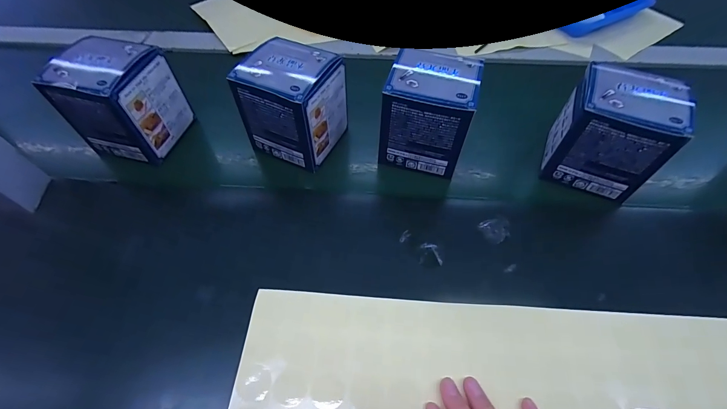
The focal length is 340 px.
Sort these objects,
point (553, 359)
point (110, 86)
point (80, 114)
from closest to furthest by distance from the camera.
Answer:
1. point (110, 86)
2. point (80, 114)
3. point (553, 359)

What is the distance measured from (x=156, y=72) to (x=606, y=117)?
1.375ft

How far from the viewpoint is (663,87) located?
29.3cm

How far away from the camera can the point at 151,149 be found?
350 millimetres

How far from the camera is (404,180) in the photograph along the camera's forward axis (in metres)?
0.38

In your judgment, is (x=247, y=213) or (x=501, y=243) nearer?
(x=501, y=243)

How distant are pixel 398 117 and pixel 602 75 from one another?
7.39 inches

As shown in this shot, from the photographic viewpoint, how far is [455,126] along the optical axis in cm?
30.0

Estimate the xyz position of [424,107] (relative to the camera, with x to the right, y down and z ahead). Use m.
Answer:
(0.054, -0.084, 0.294)

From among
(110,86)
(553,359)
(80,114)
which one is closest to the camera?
(110,86)

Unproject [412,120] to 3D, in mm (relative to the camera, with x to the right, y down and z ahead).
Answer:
(45, -77, 307)

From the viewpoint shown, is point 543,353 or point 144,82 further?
point 543,353

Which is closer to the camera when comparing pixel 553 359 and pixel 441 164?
pixel 441 164

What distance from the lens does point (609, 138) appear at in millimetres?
292

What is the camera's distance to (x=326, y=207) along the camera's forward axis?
0.44 metres

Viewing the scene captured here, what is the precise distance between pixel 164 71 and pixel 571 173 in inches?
16.82

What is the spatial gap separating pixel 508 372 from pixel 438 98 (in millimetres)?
385

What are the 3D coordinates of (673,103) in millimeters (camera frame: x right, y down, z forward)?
(257, -84, 279)

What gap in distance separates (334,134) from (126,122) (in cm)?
20.2

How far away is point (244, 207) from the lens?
1.577ft

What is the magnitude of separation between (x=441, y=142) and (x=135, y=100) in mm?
293

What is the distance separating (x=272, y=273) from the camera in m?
0.48

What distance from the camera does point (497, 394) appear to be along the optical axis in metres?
0.45
